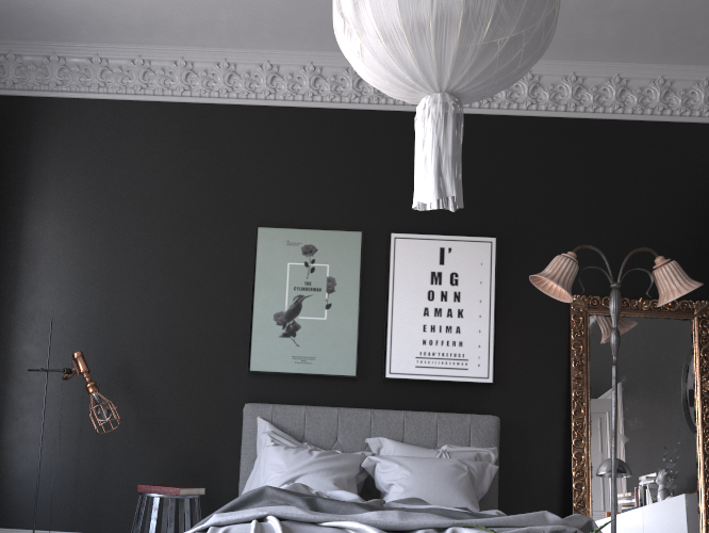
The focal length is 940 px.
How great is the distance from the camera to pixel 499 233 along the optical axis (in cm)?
701

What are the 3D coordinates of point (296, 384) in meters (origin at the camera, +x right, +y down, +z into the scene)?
(-0.42, 0.85, 6.74)

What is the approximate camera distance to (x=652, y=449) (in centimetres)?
665

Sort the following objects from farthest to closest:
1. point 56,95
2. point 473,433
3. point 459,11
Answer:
point 56,95
point 473,433
point 459,11

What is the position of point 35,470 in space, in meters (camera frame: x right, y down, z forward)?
(-2.28, 1.46, 6.54)

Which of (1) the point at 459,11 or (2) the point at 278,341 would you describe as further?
(2) the point at 278,341

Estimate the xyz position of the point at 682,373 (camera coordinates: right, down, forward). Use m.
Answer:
(2.31, 0.76, 6.81)

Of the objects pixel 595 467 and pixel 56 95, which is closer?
pixel 595 467

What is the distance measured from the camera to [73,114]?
7.04 m

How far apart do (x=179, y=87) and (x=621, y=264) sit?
137 inches

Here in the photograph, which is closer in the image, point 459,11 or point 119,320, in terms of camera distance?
point 459,11

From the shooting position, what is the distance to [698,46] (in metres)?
6.85

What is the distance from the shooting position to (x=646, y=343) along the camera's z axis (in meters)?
6.85

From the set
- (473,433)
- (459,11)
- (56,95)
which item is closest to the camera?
(459,11)

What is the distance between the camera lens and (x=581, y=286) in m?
6.28

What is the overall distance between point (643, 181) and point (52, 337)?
14.6 feet

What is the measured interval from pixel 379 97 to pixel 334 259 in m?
1.26

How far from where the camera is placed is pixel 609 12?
20.9 ft

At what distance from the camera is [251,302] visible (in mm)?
6779

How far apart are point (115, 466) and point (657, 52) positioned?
4.85 meters

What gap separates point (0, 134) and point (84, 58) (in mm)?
855

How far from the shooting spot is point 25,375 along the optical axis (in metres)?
6.66

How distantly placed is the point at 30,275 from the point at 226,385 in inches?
65.4
